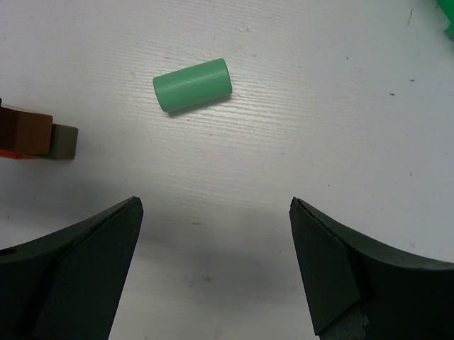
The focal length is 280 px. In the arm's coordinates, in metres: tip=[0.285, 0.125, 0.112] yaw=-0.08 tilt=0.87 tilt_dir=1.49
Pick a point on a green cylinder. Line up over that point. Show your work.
Green cylinder: pixel (202, 83)
Where the gripper would land: (220, 190)
Offset right in the image ≈ -0.014 m
Offset up in the image ≈ 0.087 m
Image right, in the arm's axes = (cos(yaw), sin(yaw)) = (cos(-0.08), sin(-0.08)) = (0.997, -0.080)
Image up, in the arm's axes = (-sin(yaw), cos(yaw)) = (0.080, 0.997)
Move = offset right * image right + offset up * image up = -0.014 * (0.997, -0.080) + 0.087 * (0.080, 0.997) = (-0.007, 0.088) m
Goal = tip + move = (0.285, 0.125) + (-0.007, 0.088) = (0.278, 0.213) m
Length of the move = sqrt((-0.007)^2 + 0.088^2) = 0.088 m
Lined up to begin with (within 0.02 m)? 0.088 >= 0.02, so no
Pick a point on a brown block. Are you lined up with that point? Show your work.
Brown block: pixel (24, 130)
Where the gripper would land: (220, 190)
Offset right in the image ≈ -0.139 m
Offset up in the image ≈ 0.046 m
Image right, in the arm's axes = (cos(yaw), sin(yaw)) = (cos(-0.08), sin(-0.08)) = (0.997, -0.080)
Image up, in the arm's axes = (-sin(yaw), cos(yaw)) = (0.080, 0.997)
Move = offset right * image right + offset up * image up = -0.139 * (0.997, -0.080) + 0.046 * (0.080, 0.997) = (-0.135, 0.057) m
Goal = tip + move = (0.285, 0.125) + (-0.135, 0.057) = (0.150, 0.182) m
Length of the move = sqrt((-0.135)^2 + 0.057^2) = 0.147 m
Lined up (within 0.02 m)? 0.147 >= 0.02, so no
